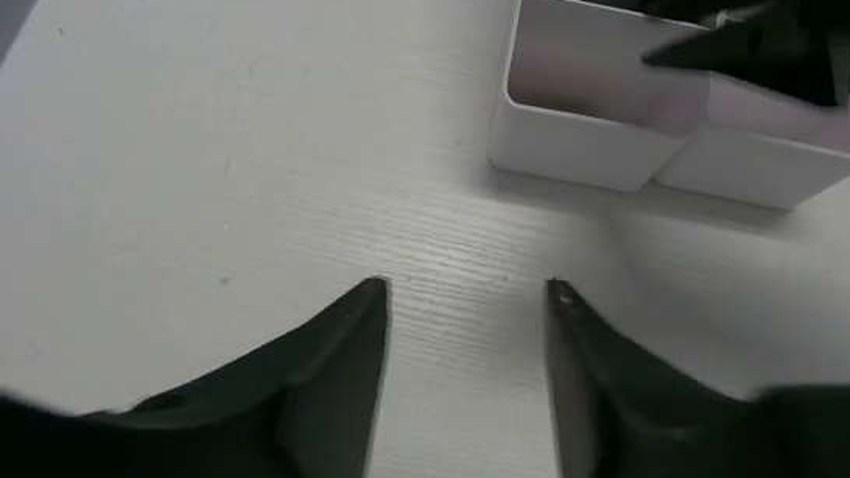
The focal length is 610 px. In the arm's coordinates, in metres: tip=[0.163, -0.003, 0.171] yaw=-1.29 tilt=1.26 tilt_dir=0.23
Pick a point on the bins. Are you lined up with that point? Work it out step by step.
Bins: at (763, 164)
Going straight down, the gripper lands at: (426, 378)
Offset right in the image: about 0.164 m
Offset up in the image: about 0.104 m
Image right, in the arm's axes = (cos(yaw), sin(yaw)) = (cos(-1.29), sin(-1.29)) = (0.277, -0.961)
Image up, in the arm's axes = (-sin(yaw), cos(yaw)) = (0.961, 0.277)
Move = offset right * image right + offset up * image up = 0.164 * (0.277, -0.961) + 0.104 * (0.961, 0.277) = (0.145, -0.129) m
Goal = tip + move = (0.163, -0.003) + (0.145, -0.129) = (0.308, -0.132) m
Distance to move = sqrt(0.145^2 + (-0.129)^2) = 0.194 m
Lined up (within 0.02 m)? 0.194 >= 0.02, so no
